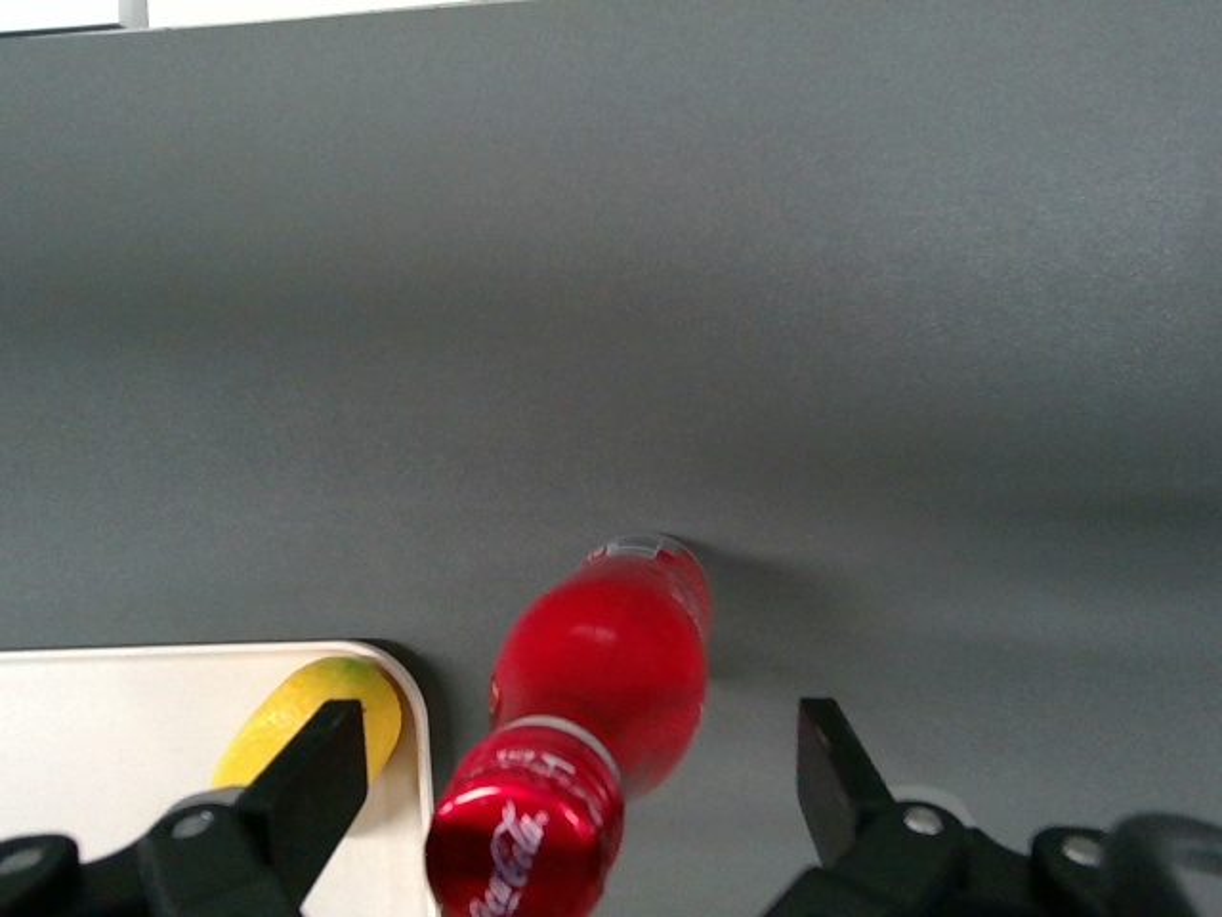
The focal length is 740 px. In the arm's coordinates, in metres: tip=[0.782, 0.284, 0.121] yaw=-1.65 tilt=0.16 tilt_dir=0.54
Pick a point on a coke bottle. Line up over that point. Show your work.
Coke bottle: pixel (602, 671)
Where the gripper would land: (573, 712)
Error right in the picture: about 0.007 m
Error up in the picture: about 0.011 m
Picture right, in the arm's axes = (cos(yaw), sin(yaw)) = (cos(-1.65), sin(-1.65)) = (-0.079, -0.997)
Picture up, in the arm's axes = (-sin(yaw), cos(yaw)) = (0.997, -0.079)
Move = error right * picture right + error up * picture up = 0.007 * (-0.079, -0.997) + 0.011 * (0.997, -0.079) = (0.010, -0.008) m
Target = tip + move = (0.782, 0.284) + (0.010, -0.008) = (0.792, 0.276) m
Distance to move = sqrt(0.010^2 + (-0.008)^2) = 0.013 m
Already lined up (within 0.02 m)? 0.013 < 0.02, so yes
